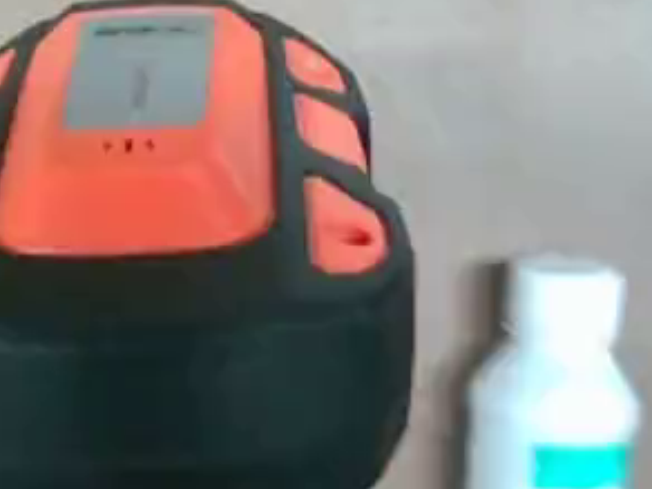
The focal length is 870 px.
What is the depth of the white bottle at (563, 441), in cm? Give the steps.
Actual size ~ 4.6 cm
Edge pixels: (466, 437), (633, 445)
Size in pixels = sqrt((633 - 466)**2 + (445 - 437)**2) = 167 px
Depth = focal length * actual size / size in pixels = 870 * 4.6 / 167 = 24.0 cm
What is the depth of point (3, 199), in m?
0.088
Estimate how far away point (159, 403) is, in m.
0.075
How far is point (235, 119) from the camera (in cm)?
9.9
